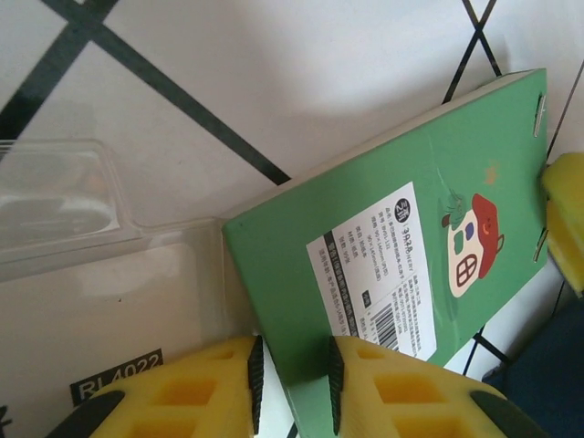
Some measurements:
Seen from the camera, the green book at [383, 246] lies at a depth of 10 centimeters.
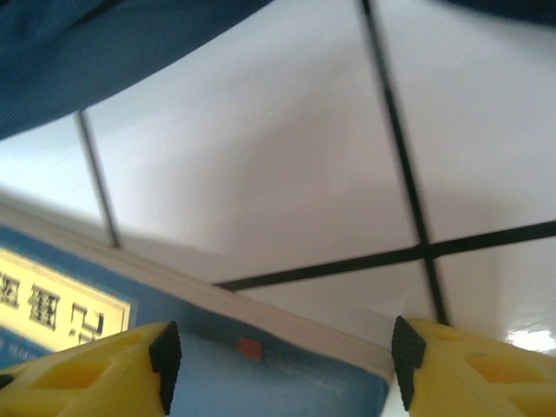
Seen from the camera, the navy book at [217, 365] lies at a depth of 10 centimeters.
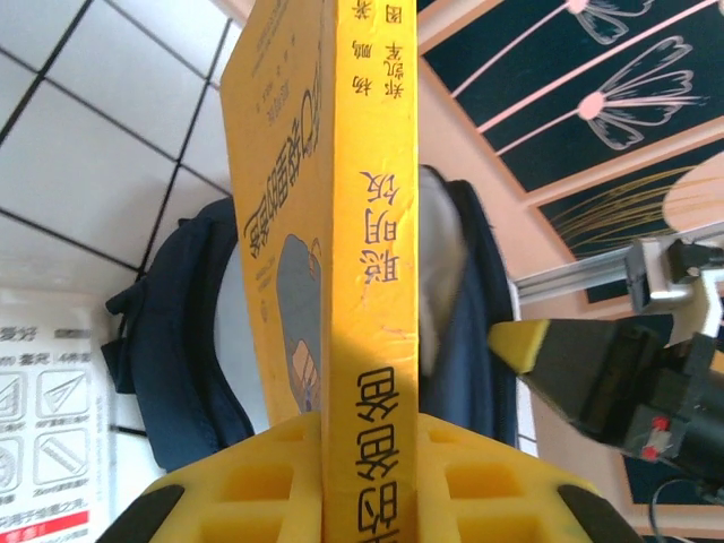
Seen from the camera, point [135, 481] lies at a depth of 26 centimeters.
